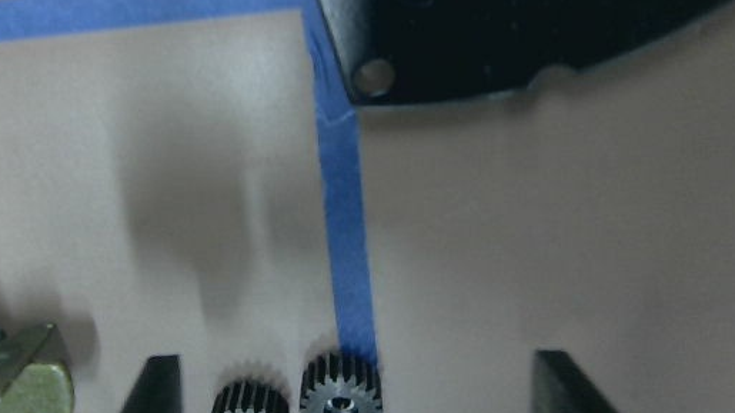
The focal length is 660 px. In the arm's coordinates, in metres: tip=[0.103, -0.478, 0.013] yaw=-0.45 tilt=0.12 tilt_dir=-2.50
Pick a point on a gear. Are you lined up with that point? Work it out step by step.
Gear: at (341, 405)
Spot straight below the gripper: (352, 337)
Gap right in the image ≈ -0.003 m
Gap up in the image ≈ -0.017 m
Image right, in the arm's axes = (cos(yaw), sin(yaw)) = (cos(-0.45), sin(-0.45)) = (0.900, -0.435)
Image up, in the arm's axes = (-sin(yaw), cos(yaw)) = (0.435, 0.900)
Move = gap right × image right + gap up × image up = -0.003 × (0.900, -0.435) + (-0.017) × (0.435, 0.900) = (-0.010, -0.014) m
Goal = tip + move = (0.103, -0.478) + (-0.010, -0.014) = (0.093, -0.492) m
Distance to move = √((-0.010)² + (-0.014)²) = 0.017 m
Lined up (within 0.02 m)? 0.017 < 0.02, so yes
